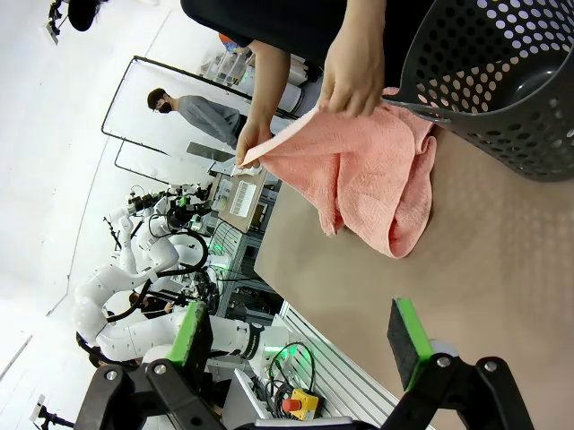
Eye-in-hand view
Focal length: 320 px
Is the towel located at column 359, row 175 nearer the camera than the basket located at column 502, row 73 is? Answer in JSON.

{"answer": false}

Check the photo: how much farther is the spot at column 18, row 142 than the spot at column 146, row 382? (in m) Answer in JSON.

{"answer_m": 2.940}

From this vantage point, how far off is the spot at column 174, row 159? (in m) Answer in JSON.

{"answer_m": 3.864}

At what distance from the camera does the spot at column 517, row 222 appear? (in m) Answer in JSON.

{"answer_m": 0.361}

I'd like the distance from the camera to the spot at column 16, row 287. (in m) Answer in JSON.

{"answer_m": 3.366}

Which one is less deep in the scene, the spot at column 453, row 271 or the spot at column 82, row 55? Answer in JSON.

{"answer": "spot at column 453, row 271"}

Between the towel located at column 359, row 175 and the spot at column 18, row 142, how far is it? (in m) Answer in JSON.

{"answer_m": 4.420}

